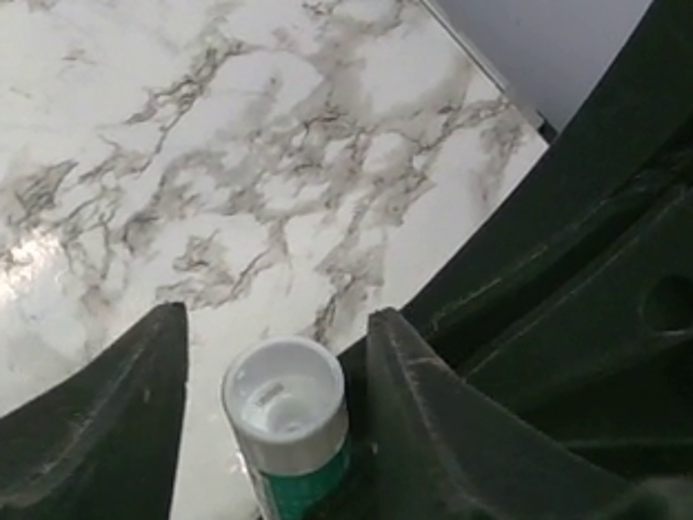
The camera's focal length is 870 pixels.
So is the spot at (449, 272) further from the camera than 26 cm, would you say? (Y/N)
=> N.
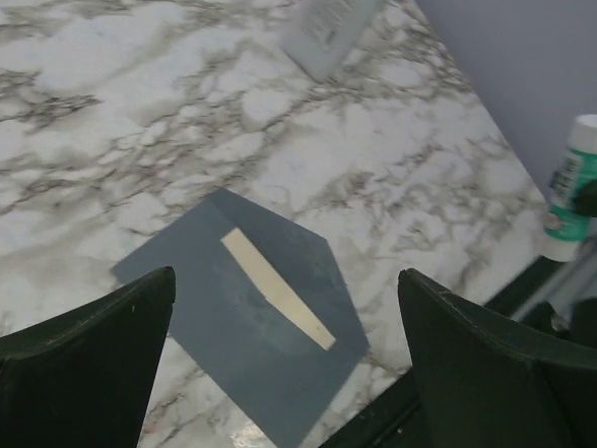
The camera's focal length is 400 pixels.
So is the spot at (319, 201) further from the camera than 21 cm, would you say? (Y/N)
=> Y.
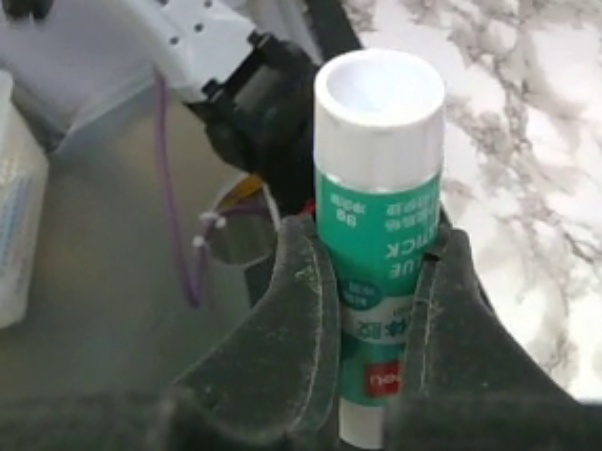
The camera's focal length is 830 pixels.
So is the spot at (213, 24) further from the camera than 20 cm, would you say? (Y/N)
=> Y.
